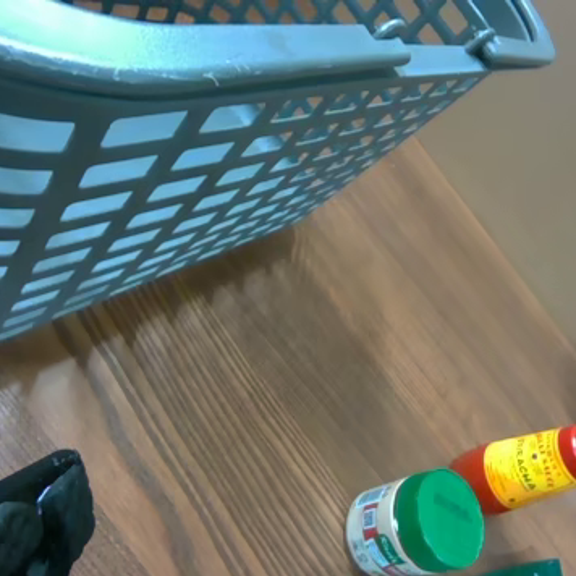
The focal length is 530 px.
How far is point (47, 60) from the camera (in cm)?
9.6
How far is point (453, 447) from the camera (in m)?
0.53
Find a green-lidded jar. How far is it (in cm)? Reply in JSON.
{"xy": [416, 516], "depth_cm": 34.6}
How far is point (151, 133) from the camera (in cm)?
16.2
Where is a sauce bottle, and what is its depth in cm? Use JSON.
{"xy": [516, 470], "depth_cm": 44.2}
